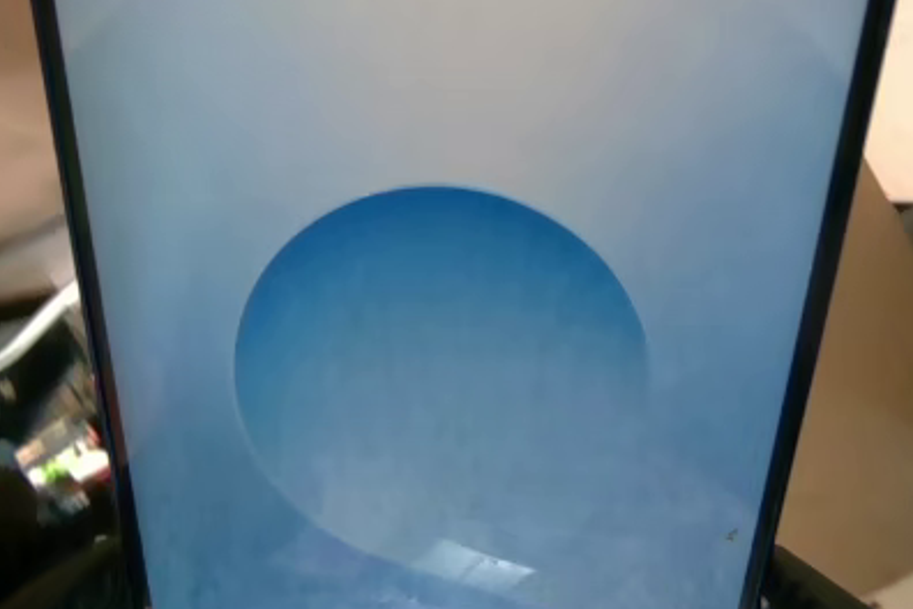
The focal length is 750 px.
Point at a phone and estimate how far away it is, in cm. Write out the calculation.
Location: (459, 130)
Opposite edges: (88, 316), (824, 316)
Span in pixels = 824 - 88 = 736 px
Real span: about 7.4 cm
Distance = focal length * real span / span in pixels = 750 * 7.4 / 736 = 7.5 cm
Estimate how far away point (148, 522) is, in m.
0.09
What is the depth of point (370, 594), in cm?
8.7
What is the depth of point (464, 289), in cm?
7.4
